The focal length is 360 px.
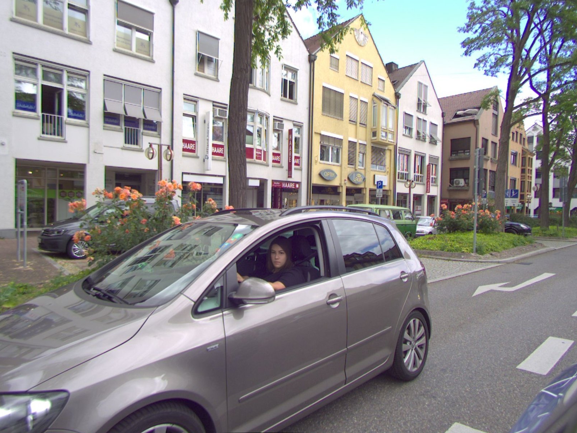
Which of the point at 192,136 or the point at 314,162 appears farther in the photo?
the point at 314,162

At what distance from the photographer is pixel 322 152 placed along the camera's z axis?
95.2 feet

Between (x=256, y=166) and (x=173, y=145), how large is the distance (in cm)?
517

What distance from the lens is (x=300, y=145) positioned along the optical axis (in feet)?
79.9

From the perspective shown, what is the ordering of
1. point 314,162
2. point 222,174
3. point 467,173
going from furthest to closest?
1. point 467,173
2. point 314,162
3. point 222,174

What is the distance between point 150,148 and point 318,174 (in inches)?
534

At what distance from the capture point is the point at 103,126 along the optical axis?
15.3 meters

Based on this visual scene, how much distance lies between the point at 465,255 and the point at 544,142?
25.1 m

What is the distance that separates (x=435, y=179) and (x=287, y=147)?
22.1 m

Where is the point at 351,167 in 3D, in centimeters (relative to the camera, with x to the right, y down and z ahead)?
(486, -371, 2843)

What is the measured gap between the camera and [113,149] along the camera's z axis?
15646 millimetres

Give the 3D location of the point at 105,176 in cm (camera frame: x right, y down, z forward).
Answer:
(-941, -199, 1776)

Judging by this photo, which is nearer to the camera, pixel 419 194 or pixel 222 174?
pixel 222 174

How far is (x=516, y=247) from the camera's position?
14.8 metres

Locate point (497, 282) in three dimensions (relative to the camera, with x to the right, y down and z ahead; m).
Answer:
(4.72, 1.43, 8.46)

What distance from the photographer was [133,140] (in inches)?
645

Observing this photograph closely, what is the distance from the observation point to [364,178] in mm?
29420

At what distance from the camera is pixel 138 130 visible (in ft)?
54.1

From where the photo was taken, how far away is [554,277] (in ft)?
30.3

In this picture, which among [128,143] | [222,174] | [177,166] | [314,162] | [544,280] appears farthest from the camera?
[314,162]

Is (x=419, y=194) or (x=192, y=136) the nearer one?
(x=192, y=136)

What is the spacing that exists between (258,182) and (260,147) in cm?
501

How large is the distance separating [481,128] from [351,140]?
67.1 ft
